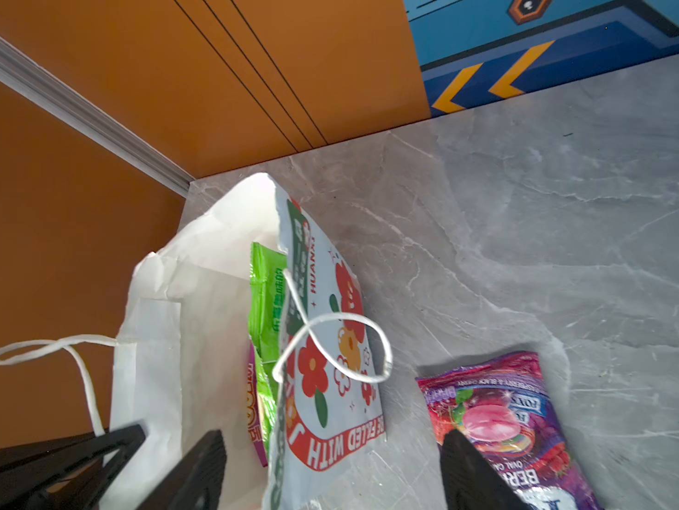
If you guide a person sharing the camera's view toward the bag at pixel <180, 345> by clock directions, with 12 straight ahead, is it closer to 3 o'clock or 9 o'clock?
Answer:
9 o'clock
From the viewpoint of someone looking out from the camera, is the bag at pixel <180, 345> on their right or left?
Answer:
Left
